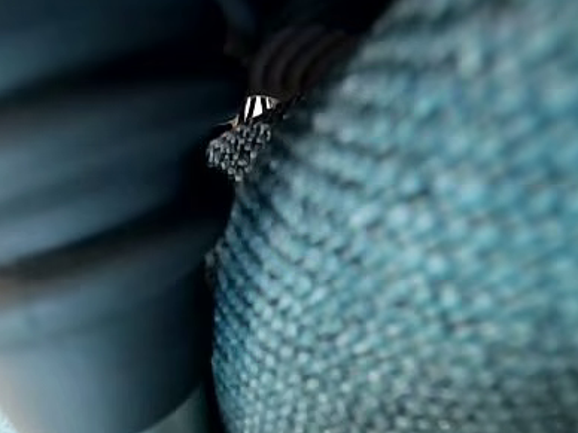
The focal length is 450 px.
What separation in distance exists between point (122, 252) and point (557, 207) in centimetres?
4.6

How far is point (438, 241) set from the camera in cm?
5.0

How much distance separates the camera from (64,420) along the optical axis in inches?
2.30

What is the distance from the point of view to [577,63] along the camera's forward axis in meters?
0.044

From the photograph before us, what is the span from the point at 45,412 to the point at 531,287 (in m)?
0.062

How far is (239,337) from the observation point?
6.6cm

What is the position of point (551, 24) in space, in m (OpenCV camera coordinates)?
(0.023, -0.017, 0.045)

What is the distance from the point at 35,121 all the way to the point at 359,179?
3.5 cm

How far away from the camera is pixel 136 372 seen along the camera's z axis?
0.195 ft

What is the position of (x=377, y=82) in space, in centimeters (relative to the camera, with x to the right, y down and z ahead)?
(1.0, -1.5, 5.6)

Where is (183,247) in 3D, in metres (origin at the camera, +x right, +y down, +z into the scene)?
(-0.014, 0.004, 0.058)

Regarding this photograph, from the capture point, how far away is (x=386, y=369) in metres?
0.055

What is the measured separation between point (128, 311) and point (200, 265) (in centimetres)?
1.3

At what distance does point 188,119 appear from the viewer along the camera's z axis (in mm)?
54

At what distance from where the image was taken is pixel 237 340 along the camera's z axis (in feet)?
0.217

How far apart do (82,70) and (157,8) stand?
10 mm

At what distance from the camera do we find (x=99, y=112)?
0.154 ft

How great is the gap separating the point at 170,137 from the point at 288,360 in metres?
0.034
